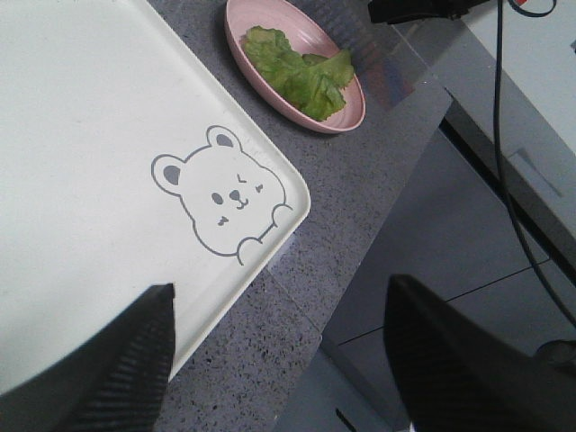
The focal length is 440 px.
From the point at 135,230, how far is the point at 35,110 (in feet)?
0.326

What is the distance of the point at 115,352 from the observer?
8.3cm

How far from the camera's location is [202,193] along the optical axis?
0.336 m

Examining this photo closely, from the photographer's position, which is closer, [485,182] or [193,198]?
[193,198]

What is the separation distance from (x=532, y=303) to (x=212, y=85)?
0.928 meters

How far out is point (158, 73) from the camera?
1.227 ft

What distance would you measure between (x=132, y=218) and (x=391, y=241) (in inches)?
35.49

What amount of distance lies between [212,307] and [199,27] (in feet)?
0.960

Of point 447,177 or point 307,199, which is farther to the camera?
point 447,177

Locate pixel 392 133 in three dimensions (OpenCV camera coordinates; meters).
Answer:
(0.157, -0.088, 0.608)

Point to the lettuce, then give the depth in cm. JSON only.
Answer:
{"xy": [297, 73], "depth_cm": 47.9}

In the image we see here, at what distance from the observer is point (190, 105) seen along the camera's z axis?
37.7cm

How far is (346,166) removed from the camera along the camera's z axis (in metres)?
0.490

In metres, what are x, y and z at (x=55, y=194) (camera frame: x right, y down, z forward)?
(-0.130, -0.002, 0.265)

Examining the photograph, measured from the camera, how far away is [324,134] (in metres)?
0.497

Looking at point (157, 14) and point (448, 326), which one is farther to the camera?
point (157, 14)

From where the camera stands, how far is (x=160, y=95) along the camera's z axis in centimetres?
36.2

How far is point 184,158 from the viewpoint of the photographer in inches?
13.50
